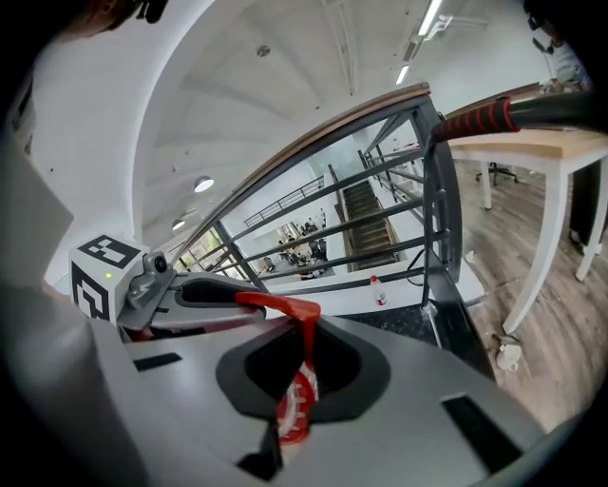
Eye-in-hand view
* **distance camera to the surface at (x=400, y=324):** 522 mm
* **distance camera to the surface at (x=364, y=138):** 5237 mm
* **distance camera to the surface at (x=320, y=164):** 6583 mm
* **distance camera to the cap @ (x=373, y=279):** 653 mm
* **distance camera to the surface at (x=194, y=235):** 1078 mm
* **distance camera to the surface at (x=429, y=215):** 318 mm
